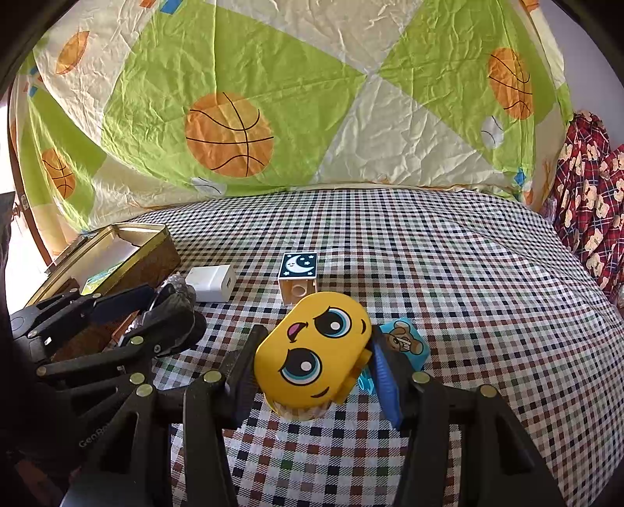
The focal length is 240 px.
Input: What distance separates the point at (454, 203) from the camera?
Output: The point at (454, 203) sits about 13.7 inches away.
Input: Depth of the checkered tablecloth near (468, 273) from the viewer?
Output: Estimated at 8.7 inches.
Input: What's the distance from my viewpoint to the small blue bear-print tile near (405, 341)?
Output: 4.9 inches from the camera.
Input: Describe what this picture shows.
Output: A black gripper is at a yellow object with a cartoon face above a checkered cloth, with a few small items and an open box nearby and a green and white basketball-print fabric behind.
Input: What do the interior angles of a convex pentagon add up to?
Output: 540 degrees
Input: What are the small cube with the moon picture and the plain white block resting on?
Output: The checkered cloth
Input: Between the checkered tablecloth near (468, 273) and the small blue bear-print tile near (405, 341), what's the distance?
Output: I'd say 6.0 inches.
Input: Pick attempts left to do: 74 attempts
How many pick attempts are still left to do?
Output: There are 74 attempts left to do.
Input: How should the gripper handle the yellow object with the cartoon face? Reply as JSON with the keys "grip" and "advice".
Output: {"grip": "gentle", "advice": "Hold it by opposite sides, squeeze only as much as needed, and lift it slowly."}
